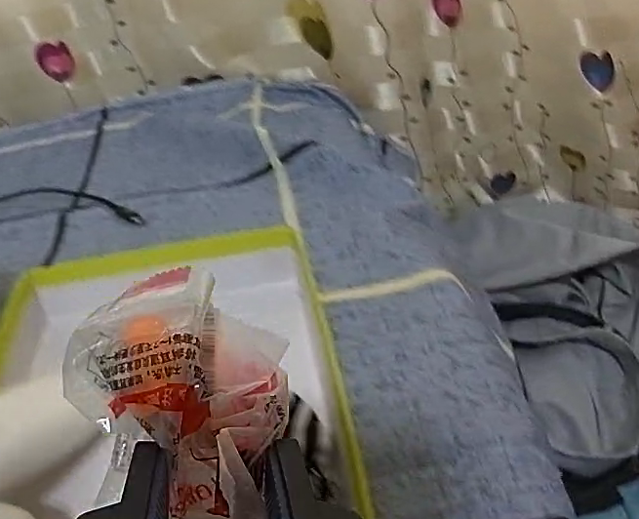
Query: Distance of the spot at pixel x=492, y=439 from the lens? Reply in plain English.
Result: Looks like 0.232 meters.
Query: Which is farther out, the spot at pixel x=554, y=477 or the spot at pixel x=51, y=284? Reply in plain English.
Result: The farther one is the spot at pixel x=51, y=284.
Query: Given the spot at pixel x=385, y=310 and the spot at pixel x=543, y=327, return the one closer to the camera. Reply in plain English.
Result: the spot at pixel x=385, y=310
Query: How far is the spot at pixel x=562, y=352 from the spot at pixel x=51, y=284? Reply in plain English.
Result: ~0.511 meters
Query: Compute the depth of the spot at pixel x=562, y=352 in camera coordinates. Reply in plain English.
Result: 0.602 meters, roughly.
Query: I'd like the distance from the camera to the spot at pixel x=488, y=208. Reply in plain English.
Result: The spot at pixel x=488, y=208 sits about 0.717 meters away.
